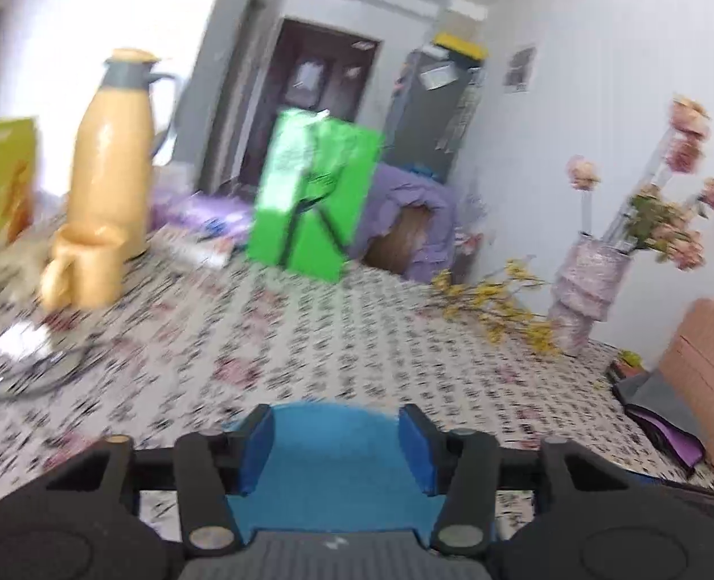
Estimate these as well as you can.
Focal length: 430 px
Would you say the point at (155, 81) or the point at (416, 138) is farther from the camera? Of the point at (155, 81) and the point at (416, 138), the one with the larger depth is the point at (416, 138).
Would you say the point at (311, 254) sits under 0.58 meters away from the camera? no
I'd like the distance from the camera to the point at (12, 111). The scene depth at the point at (12, 111) is 2.301 meters.
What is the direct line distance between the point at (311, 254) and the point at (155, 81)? The distance of the point at (311, 254) from the point at (155, 81) is about 0.388 meters.
